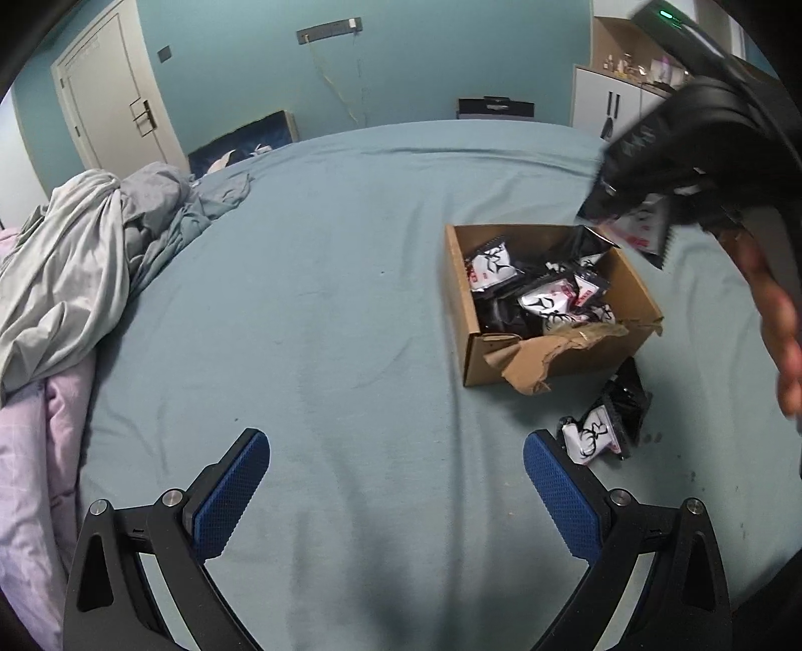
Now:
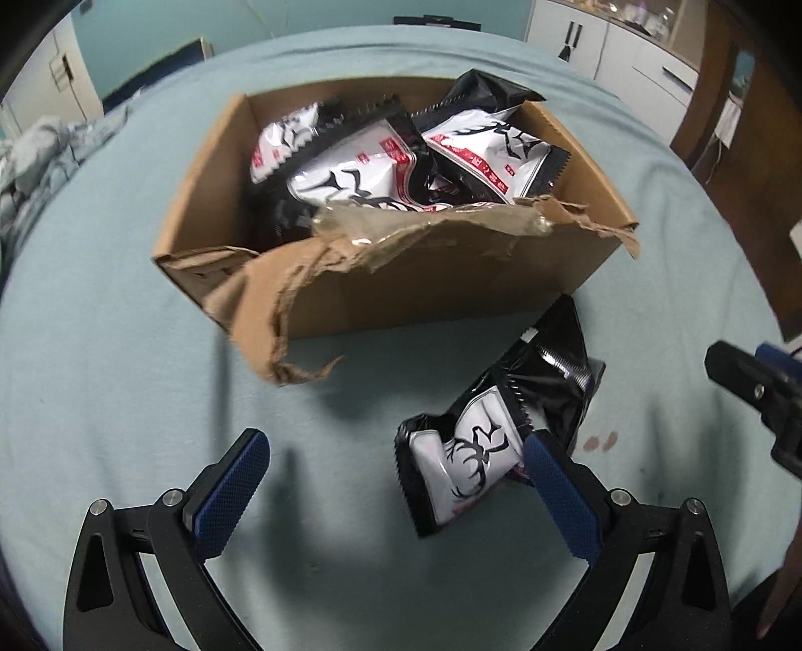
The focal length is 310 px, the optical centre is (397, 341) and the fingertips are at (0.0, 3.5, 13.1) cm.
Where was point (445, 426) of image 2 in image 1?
[579, 423]
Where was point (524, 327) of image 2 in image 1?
[610, 374]
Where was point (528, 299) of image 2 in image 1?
[612, 360]
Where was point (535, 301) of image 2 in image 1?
[615, 361]
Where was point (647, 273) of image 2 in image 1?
[678, 338]
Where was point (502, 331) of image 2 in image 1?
[598, 378]
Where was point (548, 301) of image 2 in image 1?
[620, 361]
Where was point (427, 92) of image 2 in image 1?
[555, 233]
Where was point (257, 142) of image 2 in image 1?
[471, 265]
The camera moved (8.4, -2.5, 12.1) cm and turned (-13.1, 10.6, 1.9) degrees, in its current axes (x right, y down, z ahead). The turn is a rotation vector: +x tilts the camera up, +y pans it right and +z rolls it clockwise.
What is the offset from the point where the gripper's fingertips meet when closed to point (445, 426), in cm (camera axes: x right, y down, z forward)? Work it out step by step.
Match in image 1: (579, 423)
Lens distortion: too large to triangulate
Depth by eye ~ 11.8 cm
Right of the camera ~ 1.9 cm
Down from the camera ~ 3.4 cm
From the fingertips = (right, down, depth) - fingertips = (1.9, 3.4, 11.8) - (0.0, 3.5, 13.1) = (1.9, -0.1, -1.3) cm
Would closing now pinch that exact spot? yes
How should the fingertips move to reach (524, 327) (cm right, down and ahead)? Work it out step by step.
Match in image 1: (610, 374)
Lens distortion: too large to triangulate
Depth by eye ~ 15.2 cm
Right of the camera ~ 6.6 cm
Down from the camera ~ -0.7 cm
From the fingertips = (right, down, depth) - fingertips = (6.6, -0.7, 15.2) - (0.0, 3.5, 13.1) = (6.6, -4.2, 2.1) cm
Would closing now pinch that exact spot? no
